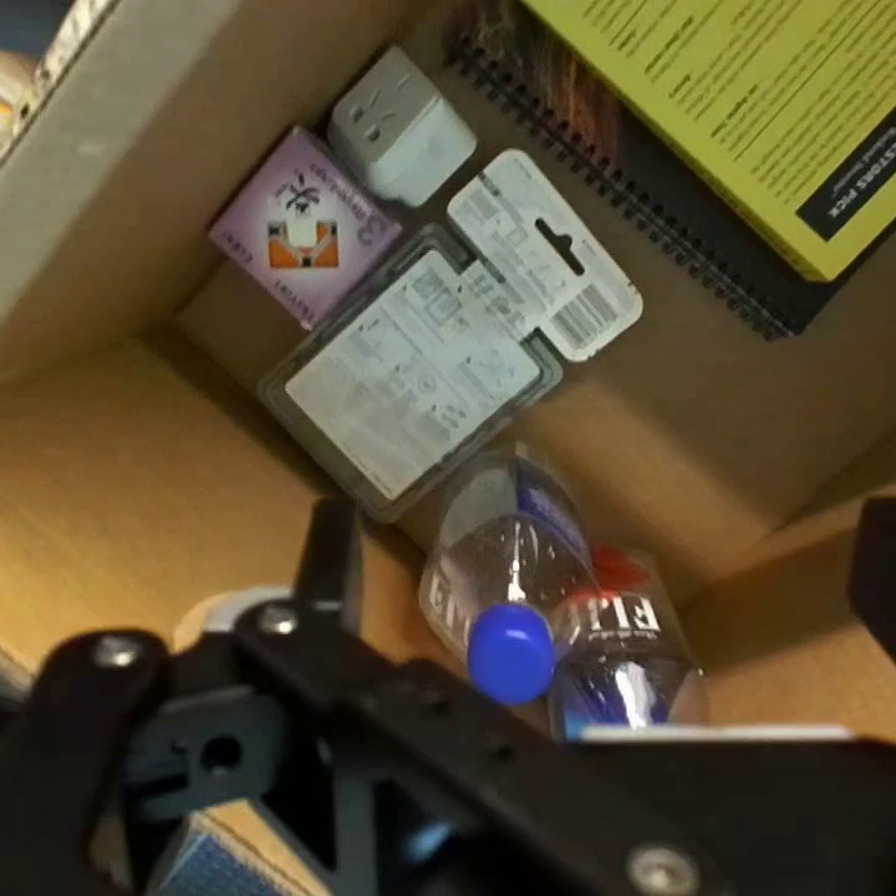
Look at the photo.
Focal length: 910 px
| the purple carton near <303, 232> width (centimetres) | 6.2 |
